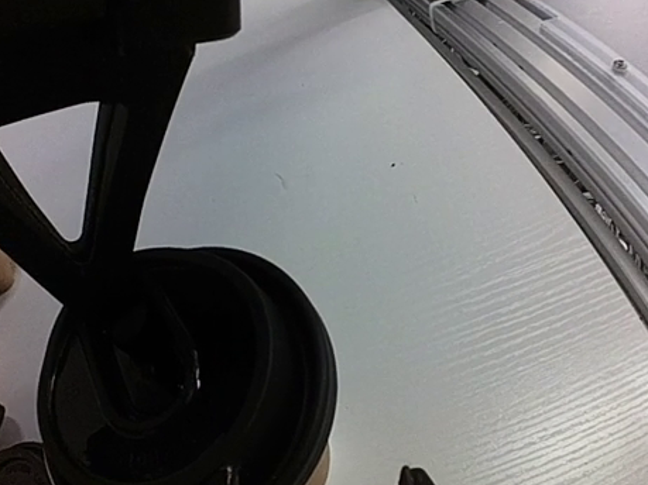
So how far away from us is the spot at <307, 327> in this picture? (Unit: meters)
Roughly 0.110 meters from the viewpoint.
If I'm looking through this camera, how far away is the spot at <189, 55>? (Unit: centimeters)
Looks like 8.3 centimeters.
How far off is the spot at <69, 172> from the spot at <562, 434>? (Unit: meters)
Approximately 0.422 meters.
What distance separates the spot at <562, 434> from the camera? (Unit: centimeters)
The spot at <562, 434> sits about 17.1 centimeters away.
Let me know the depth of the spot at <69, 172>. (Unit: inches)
The camera is 15.4 inches from the spot at <69, 172>.
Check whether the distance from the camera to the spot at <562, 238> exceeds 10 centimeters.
Yes
